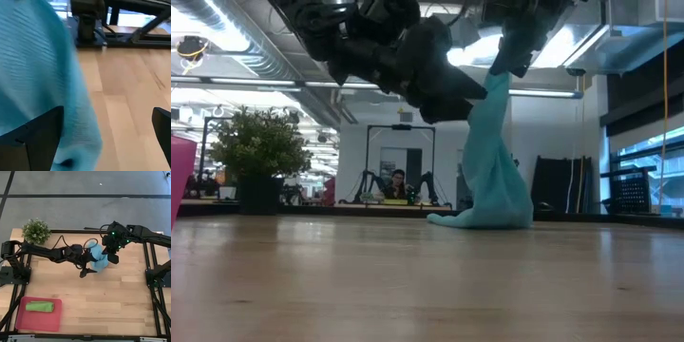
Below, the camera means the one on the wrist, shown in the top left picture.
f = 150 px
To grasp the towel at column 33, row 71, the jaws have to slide left.
